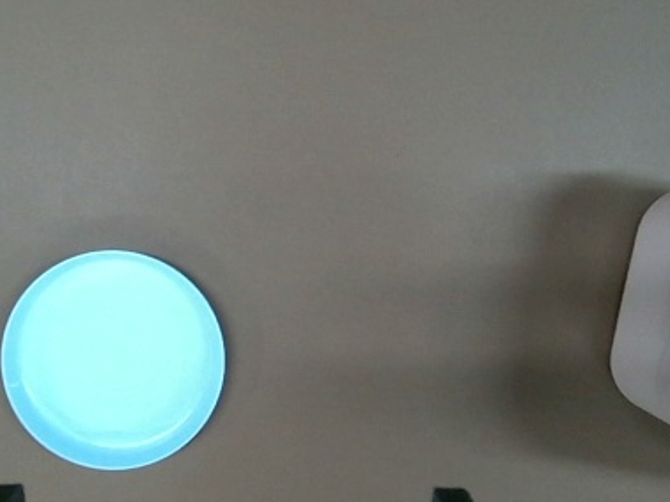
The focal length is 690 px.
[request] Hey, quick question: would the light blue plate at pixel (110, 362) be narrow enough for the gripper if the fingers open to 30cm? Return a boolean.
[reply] True
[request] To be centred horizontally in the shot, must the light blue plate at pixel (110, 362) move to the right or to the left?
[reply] right
